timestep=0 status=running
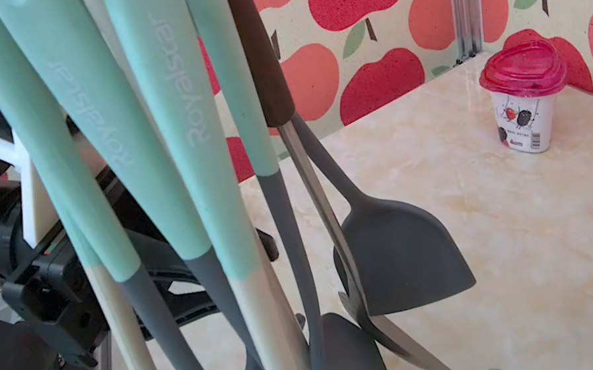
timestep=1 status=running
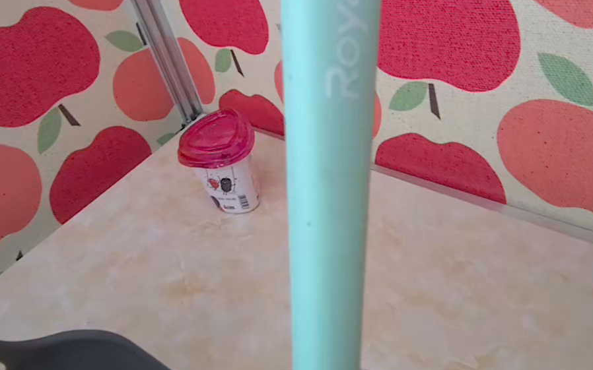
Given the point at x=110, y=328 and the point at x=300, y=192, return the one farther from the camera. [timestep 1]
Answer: the point at x=110, y=328
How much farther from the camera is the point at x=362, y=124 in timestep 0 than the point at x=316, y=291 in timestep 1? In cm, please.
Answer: 66.2 cm
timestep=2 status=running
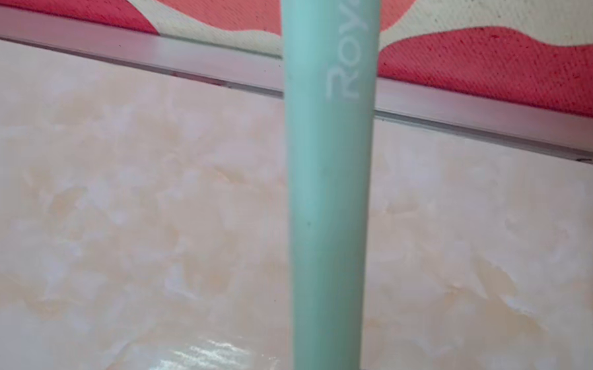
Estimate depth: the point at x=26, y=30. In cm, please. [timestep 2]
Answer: 30.5 cm
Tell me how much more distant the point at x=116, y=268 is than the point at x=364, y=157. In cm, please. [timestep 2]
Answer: 20.0 cm
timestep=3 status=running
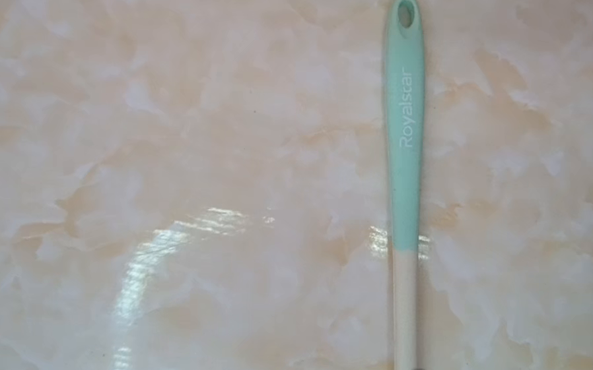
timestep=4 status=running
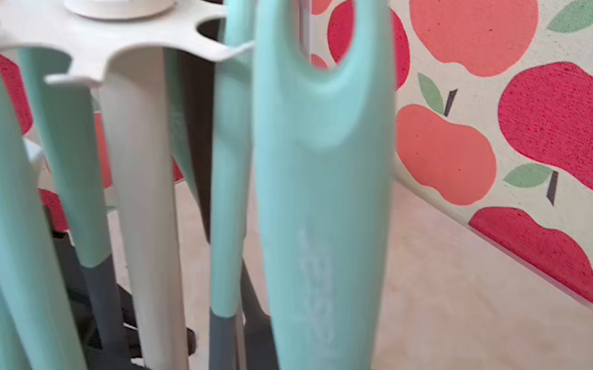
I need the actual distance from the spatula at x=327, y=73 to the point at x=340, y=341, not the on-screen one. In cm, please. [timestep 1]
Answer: 3.8 cm
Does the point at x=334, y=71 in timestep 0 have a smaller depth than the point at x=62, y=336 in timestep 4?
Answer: no
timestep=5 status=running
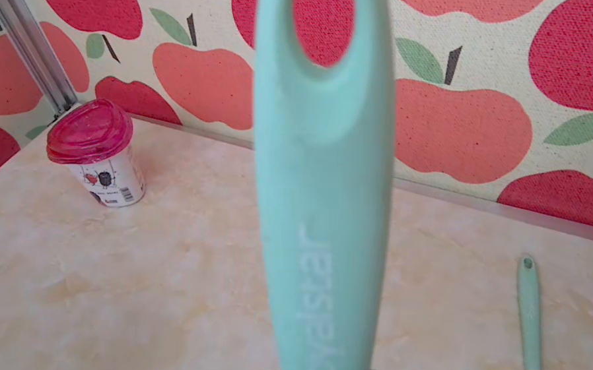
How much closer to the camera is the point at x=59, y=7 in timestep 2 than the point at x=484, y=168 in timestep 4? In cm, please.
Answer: 31.3 cm
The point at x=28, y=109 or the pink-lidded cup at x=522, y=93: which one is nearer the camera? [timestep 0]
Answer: the point at x=28, y=109
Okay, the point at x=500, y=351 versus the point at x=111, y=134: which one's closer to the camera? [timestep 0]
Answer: the point at x=111, y=134
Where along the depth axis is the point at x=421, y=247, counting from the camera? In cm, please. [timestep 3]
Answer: 21.6 cm
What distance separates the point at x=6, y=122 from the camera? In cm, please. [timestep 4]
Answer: 10.8 cm
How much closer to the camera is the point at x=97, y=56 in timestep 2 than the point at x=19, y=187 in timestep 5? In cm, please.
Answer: 36.1 cm
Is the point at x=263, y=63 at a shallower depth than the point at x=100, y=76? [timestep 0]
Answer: no
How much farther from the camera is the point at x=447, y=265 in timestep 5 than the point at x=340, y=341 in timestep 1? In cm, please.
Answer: 40.4 cm
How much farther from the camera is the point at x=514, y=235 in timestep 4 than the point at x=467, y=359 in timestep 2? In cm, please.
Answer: 38.3 cm
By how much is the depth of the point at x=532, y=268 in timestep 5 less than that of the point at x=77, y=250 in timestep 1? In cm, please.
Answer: 18.5 cm
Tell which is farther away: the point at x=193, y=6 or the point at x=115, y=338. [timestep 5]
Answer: the point at x=193, y=6
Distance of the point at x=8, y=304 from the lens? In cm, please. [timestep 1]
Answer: 59.5 cm
